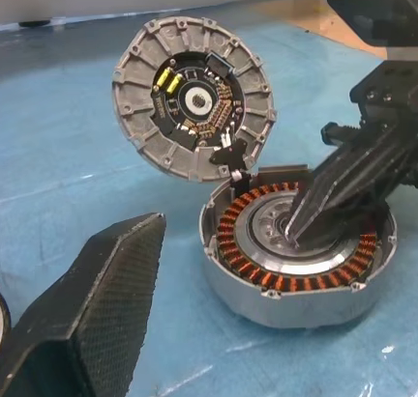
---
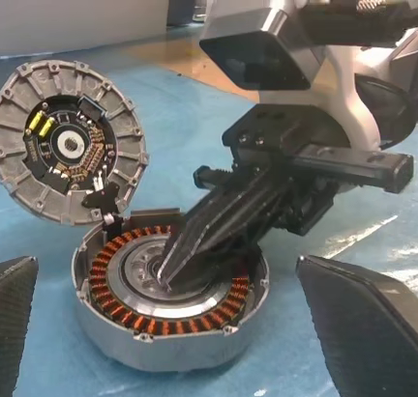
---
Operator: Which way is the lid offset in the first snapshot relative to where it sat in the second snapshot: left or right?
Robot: Right
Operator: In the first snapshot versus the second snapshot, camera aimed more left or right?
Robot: Left
